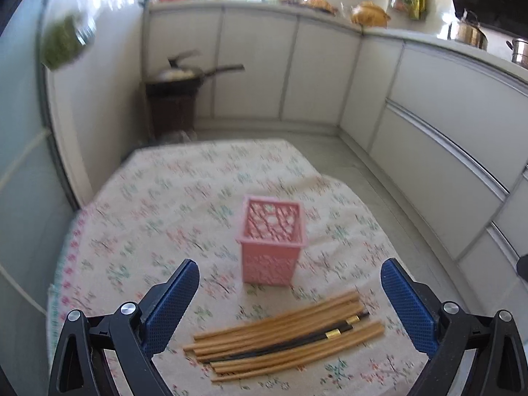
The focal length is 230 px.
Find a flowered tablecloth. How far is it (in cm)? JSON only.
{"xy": [153, 216], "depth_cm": 33.7}
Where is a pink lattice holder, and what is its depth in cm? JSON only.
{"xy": [271, 244], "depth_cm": 23.6}
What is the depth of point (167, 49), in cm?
83.0
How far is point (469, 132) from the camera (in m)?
0.562
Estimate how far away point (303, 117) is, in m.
1.349
